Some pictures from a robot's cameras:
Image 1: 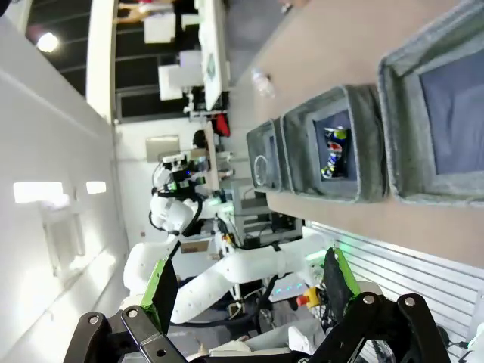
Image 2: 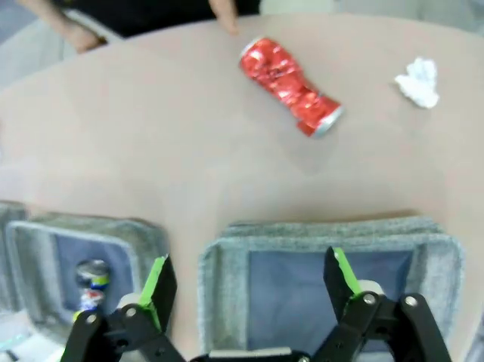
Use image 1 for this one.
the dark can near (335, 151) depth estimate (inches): 22.2
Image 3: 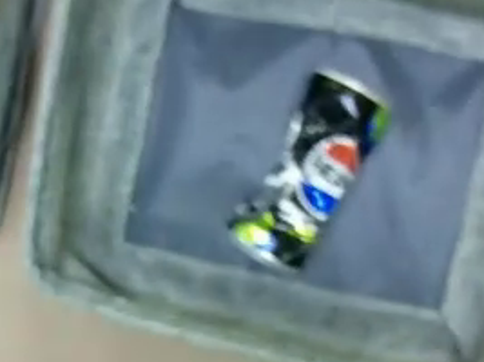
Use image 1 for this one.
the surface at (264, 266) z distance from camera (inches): 36.0
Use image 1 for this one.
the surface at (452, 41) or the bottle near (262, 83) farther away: bottle near (262, 83)
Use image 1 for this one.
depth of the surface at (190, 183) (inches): 39.1
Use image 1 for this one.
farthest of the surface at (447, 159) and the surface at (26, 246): surface at (26, 246)
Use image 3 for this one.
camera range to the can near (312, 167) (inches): 14.7
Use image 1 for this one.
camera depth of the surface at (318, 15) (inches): 22.7
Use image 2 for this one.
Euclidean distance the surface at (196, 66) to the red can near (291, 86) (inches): 5.6
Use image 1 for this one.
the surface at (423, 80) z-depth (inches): 13.3
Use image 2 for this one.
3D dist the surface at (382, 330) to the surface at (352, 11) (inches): 56.3
